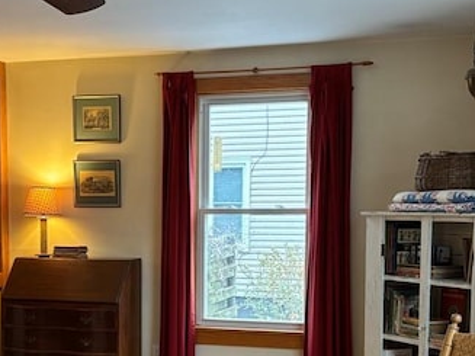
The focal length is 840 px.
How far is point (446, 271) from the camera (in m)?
4.309
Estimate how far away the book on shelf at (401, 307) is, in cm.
456.2
